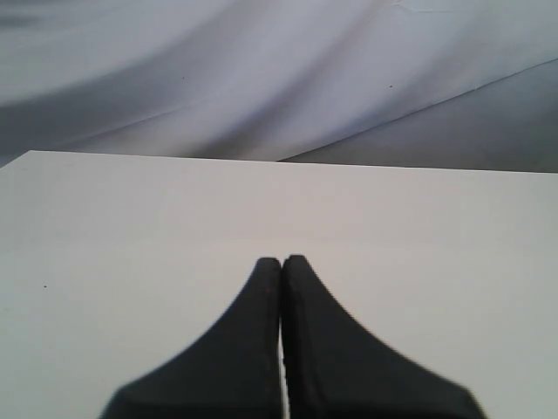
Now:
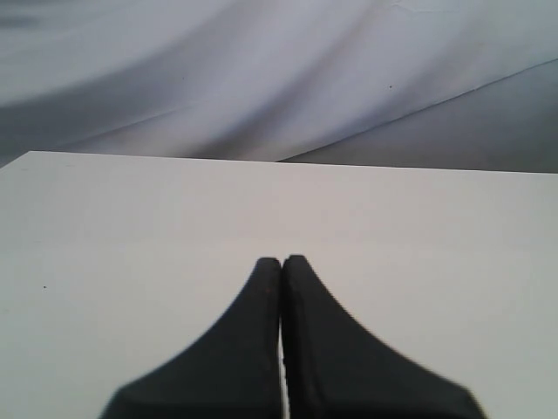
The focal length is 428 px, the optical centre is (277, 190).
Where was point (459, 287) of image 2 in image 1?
[459, 287]
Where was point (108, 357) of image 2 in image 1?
[108, 356]
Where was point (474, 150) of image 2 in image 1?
[475, 150]
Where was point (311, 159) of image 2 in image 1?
[311, 159]
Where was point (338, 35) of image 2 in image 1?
[339, 35]
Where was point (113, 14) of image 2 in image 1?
[114, 14]
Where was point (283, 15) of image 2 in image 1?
[284, 14]
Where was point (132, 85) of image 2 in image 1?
[133, 84]
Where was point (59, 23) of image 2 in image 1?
[60, 22]
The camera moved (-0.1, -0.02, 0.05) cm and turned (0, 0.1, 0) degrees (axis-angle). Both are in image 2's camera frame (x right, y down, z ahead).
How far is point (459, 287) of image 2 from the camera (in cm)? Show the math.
Same point in image 1: (459, 287)
Lens distortion: small
Corrected for the turn = (459, 287) rotated by (0, -0.1, 0) degrees = (458, 287)
Parallax in x = 458 - 459 = -1 px, too small to triangulate
Depth by eye ≈ 42.8 cm
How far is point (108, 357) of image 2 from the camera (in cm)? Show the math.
Same point in image 1: (108, 356)
Lens distortion: small
Corrected for the turn = (108, 356) rotated by (0, -0.1, 0) degrees = (107, 356)
Parallax in x = 107 - 108 = -1 px, too small to triangulate
Depth by eye ≈ 34.7 cm
